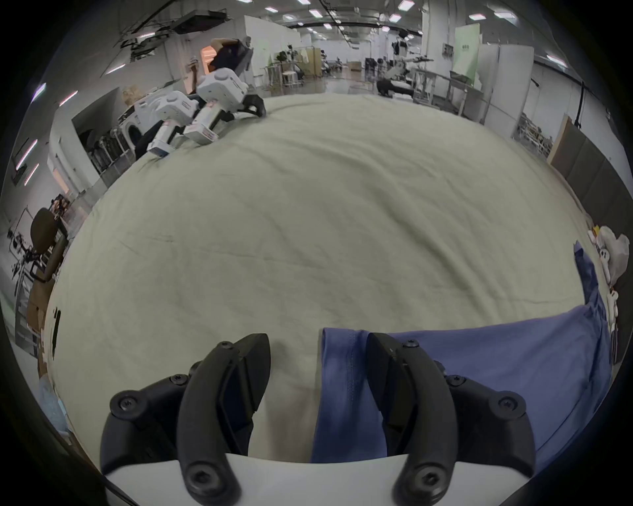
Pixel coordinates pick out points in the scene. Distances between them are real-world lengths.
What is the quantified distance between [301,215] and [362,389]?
0.486 feet

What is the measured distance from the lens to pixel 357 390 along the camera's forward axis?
92 millimetres

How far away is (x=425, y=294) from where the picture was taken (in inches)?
4.77

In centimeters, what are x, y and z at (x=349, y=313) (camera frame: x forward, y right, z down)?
(11.8, 2.2, 4.0)

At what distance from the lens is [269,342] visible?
0.108 meters

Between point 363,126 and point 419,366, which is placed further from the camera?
point 363,126

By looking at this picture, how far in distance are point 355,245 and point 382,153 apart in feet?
0.585

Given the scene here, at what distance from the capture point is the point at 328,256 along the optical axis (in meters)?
0.143

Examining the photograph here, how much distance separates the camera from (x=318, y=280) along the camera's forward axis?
0.132 meters

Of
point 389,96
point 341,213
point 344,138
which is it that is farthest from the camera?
point 389,96

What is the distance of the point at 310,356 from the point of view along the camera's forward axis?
10.4 cm

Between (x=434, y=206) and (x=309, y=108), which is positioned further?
(x=309, y=108)

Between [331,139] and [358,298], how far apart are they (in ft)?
0.856

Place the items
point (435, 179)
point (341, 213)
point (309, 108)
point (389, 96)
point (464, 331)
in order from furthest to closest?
point (389, 96), point (309, 108), point (435, 179), point (341, 213), point (464, 331)

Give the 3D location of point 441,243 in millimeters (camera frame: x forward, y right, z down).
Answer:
(145, 113, -9)

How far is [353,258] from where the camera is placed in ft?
0.463

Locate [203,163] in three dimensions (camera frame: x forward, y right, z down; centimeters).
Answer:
(26.5, -20.0, -15.9)

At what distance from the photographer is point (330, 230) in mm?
158

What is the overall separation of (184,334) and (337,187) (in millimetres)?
197

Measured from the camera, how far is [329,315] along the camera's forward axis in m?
0.118

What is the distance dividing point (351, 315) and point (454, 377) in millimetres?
74

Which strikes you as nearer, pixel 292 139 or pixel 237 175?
pixel 237 175

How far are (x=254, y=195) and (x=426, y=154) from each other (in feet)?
0.885
